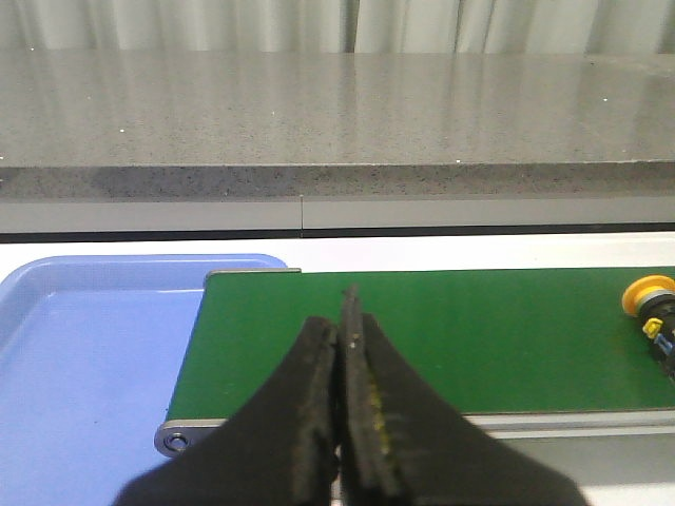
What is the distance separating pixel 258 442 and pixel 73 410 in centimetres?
38.3

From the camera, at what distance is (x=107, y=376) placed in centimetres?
41.5

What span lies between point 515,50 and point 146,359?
40.27 inches

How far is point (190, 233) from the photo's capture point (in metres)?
0.606

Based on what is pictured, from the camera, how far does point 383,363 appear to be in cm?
9.1

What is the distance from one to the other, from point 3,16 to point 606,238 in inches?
46.75

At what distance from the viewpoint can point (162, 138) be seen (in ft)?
2.066

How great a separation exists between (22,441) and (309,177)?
34.9cm

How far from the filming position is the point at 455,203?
59.5 centimetres

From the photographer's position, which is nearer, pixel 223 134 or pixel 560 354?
pixel 560 354

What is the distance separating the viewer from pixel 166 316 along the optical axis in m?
0.479

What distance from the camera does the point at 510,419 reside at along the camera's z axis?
30.9 centimetres

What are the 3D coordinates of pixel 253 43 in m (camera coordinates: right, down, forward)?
(-0.181, -0.396, 1.107)

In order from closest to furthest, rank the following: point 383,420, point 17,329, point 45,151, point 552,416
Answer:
point 383,420 < point 552,416 < point 17,329 < point 45,151

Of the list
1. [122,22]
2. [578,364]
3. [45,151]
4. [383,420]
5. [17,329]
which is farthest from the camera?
[122,22]

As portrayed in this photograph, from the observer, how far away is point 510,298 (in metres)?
0.405

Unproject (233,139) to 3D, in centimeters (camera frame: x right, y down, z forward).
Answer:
(-12.8, -11.0, 63.4)

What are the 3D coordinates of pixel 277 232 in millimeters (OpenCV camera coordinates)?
(-72, 3, 612)

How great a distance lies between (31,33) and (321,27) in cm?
60.9

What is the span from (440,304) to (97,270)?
1.078ft

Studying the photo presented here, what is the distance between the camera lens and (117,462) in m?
0.350

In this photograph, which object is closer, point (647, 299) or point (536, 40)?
point (647, 299)

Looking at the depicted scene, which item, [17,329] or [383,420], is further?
[17,329]
